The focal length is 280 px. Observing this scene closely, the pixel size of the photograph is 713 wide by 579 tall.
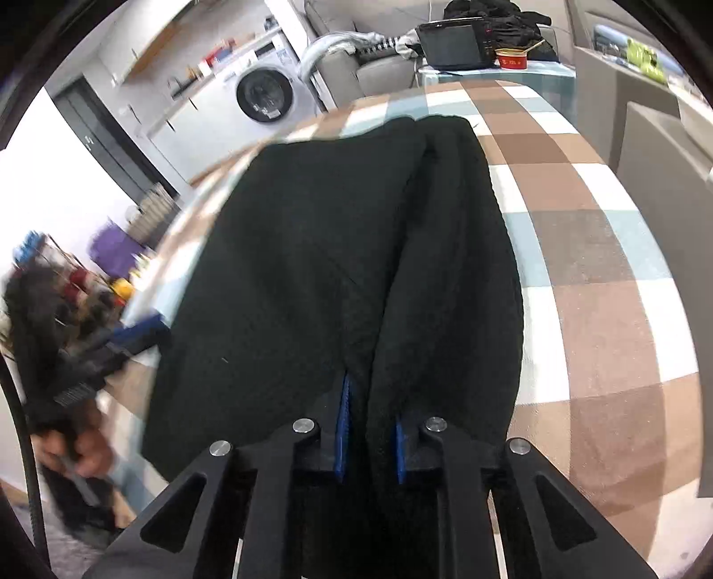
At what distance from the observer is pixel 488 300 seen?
136 mm

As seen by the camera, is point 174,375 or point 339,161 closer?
point 174,375

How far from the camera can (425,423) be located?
78 millimetres

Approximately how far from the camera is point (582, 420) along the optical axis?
10.0cm

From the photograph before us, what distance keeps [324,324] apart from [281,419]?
0.06m

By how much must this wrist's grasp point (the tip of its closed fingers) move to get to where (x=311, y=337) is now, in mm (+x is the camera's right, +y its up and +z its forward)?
(-33, 19, 25)

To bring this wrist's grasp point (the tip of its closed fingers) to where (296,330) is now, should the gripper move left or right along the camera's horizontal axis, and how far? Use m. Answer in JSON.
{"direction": "left", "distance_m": 0.044}

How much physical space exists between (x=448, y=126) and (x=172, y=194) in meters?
3.60

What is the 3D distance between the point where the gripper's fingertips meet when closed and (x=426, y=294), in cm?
5.2

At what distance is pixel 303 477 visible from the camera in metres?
0.06

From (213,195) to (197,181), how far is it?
3.10 meters

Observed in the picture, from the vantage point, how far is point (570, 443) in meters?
0.10

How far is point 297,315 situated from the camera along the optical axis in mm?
164

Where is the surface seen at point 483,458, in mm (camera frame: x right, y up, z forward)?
(33, -43, 64)

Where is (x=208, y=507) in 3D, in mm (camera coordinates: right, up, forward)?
(-37, -46, 42)

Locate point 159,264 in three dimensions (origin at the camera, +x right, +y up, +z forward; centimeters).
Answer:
(-37.4, 7.5, 38.2)

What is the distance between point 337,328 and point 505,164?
224 mm

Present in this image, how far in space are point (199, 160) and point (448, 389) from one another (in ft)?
11.14

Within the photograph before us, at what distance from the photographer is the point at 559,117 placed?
236 millimetres

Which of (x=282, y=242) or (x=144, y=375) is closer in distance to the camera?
(x=282, y=242)

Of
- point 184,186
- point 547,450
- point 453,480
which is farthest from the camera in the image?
point 184,186

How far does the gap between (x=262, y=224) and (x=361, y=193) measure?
0.303 ft

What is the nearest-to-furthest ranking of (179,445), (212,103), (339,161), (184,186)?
(179,445), (339,161), (212,103), (184,186)

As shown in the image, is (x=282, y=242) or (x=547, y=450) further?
(x=282, y=242)

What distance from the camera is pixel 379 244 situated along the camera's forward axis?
0.17 m

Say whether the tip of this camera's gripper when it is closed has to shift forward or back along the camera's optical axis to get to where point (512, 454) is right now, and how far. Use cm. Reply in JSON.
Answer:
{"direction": "back", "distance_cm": 6.9}

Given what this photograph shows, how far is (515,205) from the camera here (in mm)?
184
